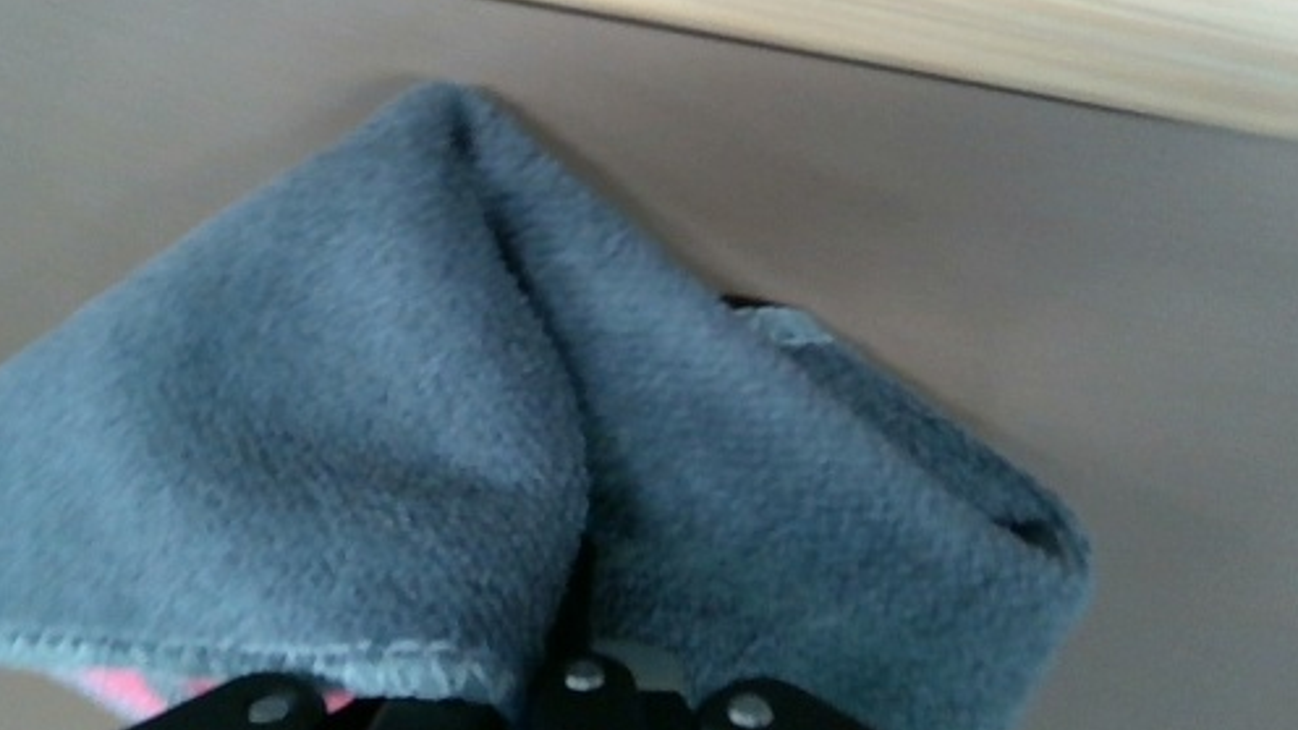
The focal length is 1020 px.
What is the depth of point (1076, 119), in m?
0.134
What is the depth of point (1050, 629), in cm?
14.0
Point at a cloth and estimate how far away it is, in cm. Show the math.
Pixel: (325, 448)
Edge pixels: (416, 693), (475, 91)
Span in pixels = √((475 - 416)² + (693 - 91)²) = 605 px
Physical span ≈ 7.6 cm
Depth = focal length × physical span / span in pixels = 1020 × 7.6 / 605 = 12.8 cm
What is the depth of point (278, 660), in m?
0.113
